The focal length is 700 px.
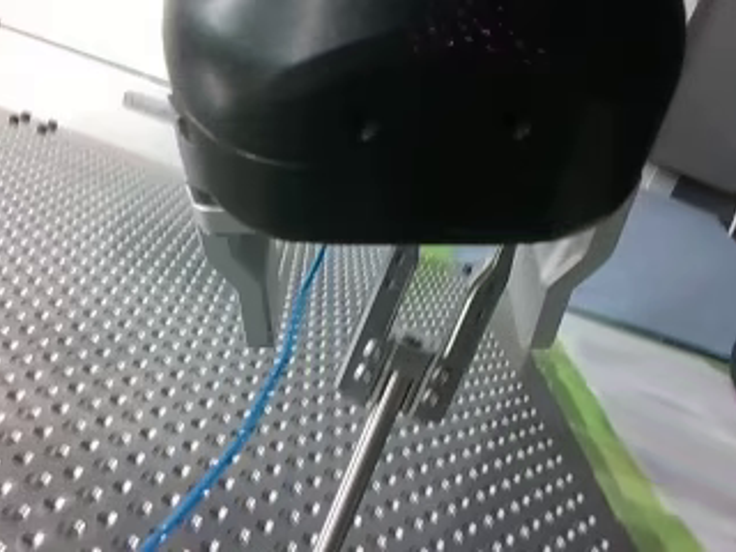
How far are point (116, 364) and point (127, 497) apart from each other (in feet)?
0.349

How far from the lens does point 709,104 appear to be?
1.234m

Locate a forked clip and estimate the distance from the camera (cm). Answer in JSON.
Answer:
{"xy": [417, 359], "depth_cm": 18.5}

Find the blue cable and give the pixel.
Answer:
(270, 380)

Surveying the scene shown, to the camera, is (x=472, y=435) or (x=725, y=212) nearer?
(x=472, y=435)

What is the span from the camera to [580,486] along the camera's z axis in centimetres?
42.2

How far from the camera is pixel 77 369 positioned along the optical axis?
0.344 meters

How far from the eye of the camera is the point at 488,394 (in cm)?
50.4

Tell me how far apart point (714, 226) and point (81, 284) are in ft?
3.870

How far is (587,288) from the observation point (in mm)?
927

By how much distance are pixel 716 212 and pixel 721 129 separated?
0.169 metres

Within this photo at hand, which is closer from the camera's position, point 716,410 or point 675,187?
point 716,410

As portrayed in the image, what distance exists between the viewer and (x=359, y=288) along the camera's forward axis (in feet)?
2.055

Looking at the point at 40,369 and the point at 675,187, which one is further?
the point at 675,187

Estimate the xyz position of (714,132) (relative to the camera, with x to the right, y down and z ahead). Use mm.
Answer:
(602, -250, 1251)

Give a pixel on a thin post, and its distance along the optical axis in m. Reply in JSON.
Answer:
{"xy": [357, 472], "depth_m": 0.195}

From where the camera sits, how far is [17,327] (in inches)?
14.19

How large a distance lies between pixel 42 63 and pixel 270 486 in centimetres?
111.0

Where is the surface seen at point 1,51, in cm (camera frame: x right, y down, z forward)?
(-61.7, -37.7, 117.4)

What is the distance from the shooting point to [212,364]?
15.67 inches
